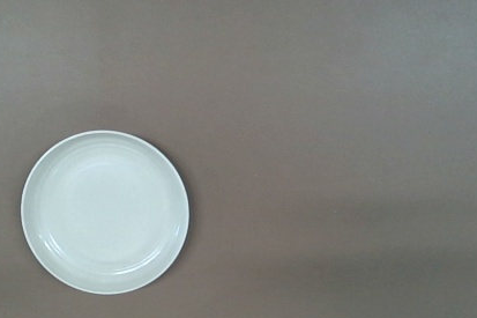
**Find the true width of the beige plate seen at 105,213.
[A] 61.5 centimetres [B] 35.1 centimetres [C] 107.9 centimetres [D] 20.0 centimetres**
[D]

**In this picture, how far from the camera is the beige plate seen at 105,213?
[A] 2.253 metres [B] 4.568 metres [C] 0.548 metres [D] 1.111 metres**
[C]

